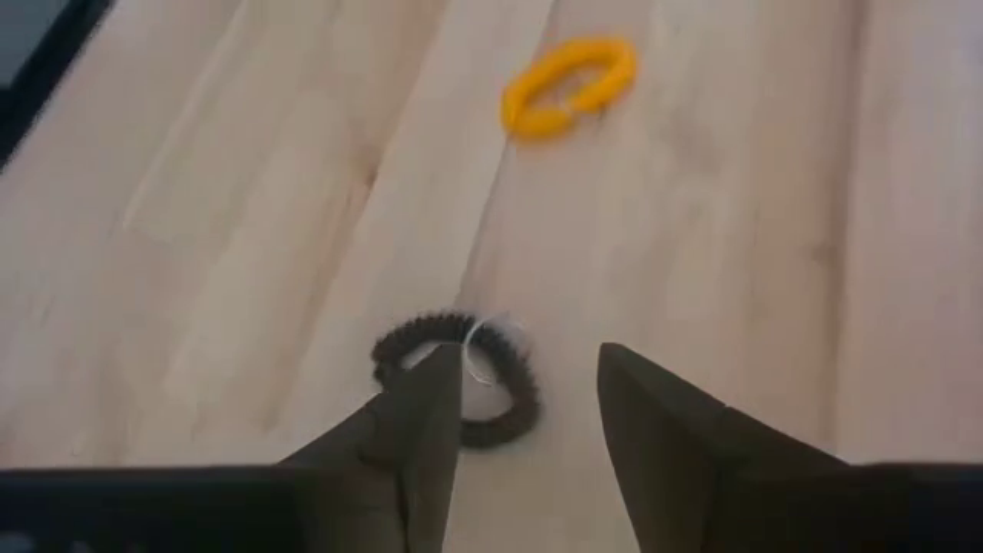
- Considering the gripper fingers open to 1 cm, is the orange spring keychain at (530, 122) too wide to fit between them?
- Yes.
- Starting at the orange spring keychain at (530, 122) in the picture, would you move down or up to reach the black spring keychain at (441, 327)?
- Down.
